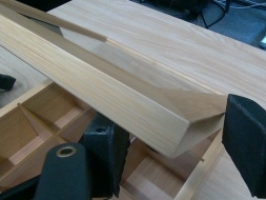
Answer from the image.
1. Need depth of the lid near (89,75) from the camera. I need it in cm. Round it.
8cm
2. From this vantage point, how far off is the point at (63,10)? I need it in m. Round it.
0.59m
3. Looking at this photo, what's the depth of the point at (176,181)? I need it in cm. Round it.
27cm
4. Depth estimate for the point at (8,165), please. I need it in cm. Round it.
30cm
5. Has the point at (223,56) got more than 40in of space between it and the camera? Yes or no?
No
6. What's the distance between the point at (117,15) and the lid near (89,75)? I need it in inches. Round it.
20in
